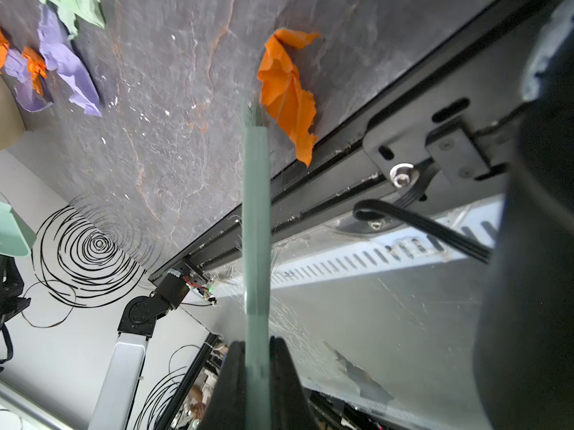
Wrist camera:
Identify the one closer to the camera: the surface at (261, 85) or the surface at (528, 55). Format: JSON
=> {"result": "surface at (528, 55)"}
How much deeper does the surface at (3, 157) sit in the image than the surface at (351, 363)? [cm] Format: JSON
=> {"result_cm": 17.7}
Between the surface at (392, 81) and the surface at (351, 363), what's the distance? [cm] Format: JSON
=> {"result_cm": 42.1}
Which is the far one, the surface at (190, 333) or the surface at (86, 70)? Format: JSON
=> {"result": "surface at (190, 333)"}
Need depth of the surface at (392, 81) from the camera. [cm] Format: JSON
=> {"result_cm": 13.4}
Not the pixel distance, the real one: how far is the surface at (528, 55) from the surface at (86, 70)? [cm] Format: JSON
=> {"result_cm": 34.1}
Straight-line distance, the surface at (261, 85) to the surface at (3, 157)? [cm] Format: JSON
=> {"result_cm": 92.1}
